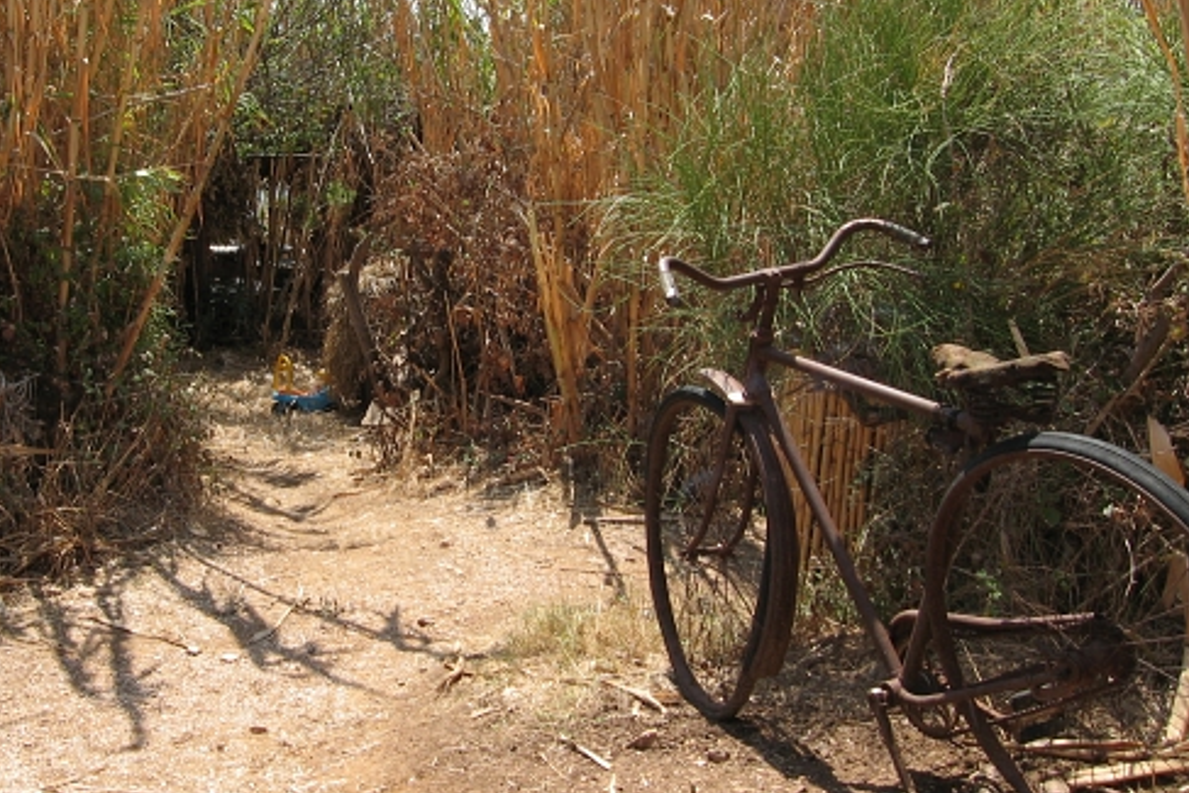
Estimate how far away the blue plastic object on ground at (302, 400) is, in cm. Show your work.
Edges: (271, 404), (333, 399)
Real size ≈ 25.9 cm
Apparent size = √((333 − 271)² + (404 − 399)²) = 62 px
Focal length ≈ 1530 px
Distance = focal length × real size ÷ apparent size = 1530 × 25.9 ÷ 62 = 639.1 cm
